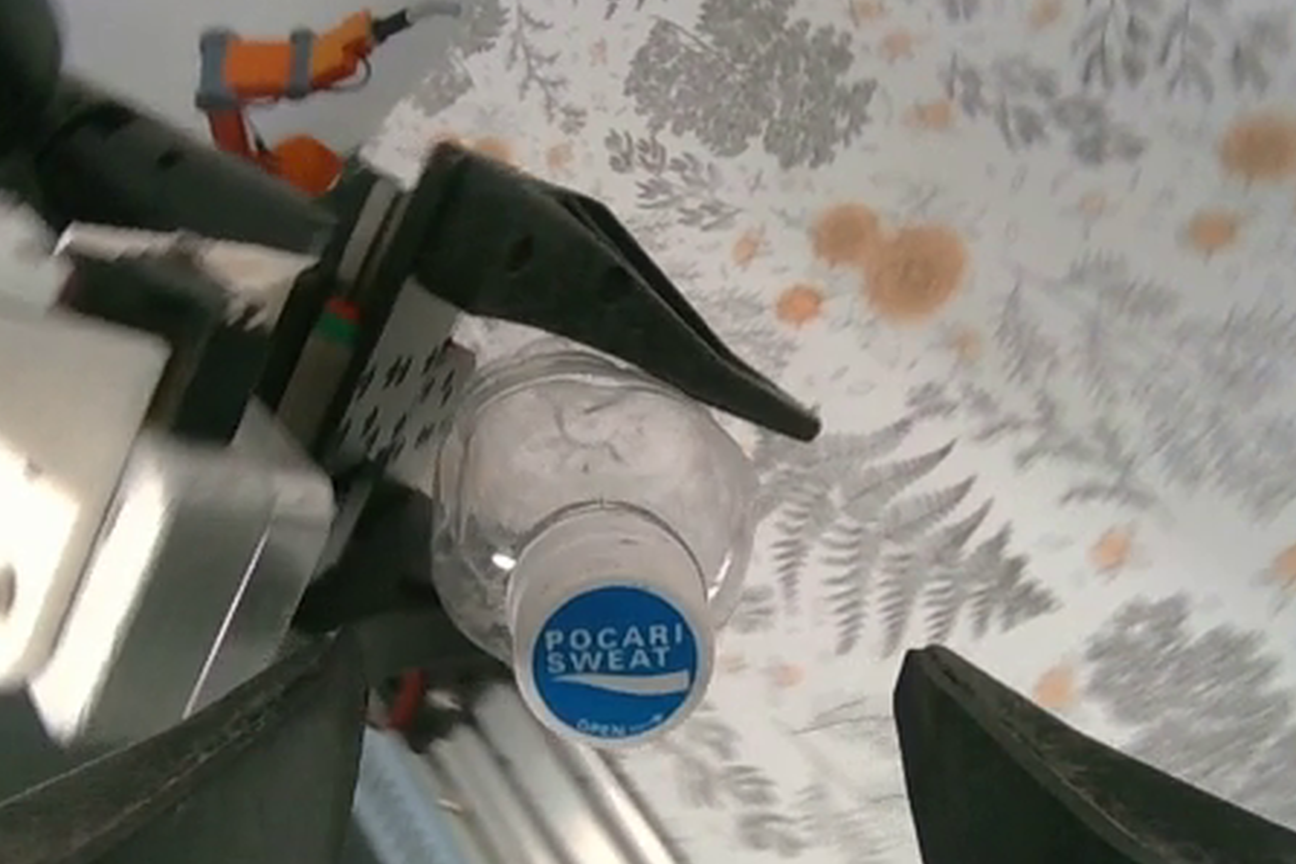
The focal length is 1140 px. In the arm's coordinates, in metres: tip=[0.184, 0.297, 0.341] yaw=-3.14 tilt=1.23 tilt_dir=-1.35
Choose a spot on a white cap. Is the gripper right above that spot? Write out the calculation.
White cap: at (610, 595)
Going straight down, the gripper lands at: (695, 682)
Gap right in the image ≈ -0.007 m
Gap up in the image ≈ 0.012 m
Image right, in the arm's axes = (cos(yaw), sin(yaw)) = (cos(-3.14), sin(-3.14)) = (-1.000, -0.002)
Image up, in the arm's axes = (-sin(yaw), cos(yaw)) = (0.002, -1.000)
Move = gap right · image right + gap up · image up = -0.007 · (-1.000, -0.002) + 0.012 · (0.002, -1.000) = (0.007, -0.012) m
Goal = tip + move = (0.184, 0.297) + (0.007, -0.012) = (0.191, 0.285) m
Length of the move = √(0.007² + (-0.012)²) = 0.014 m
Lined up (within 0.02 m)? 0.014 < 0.02, so yes
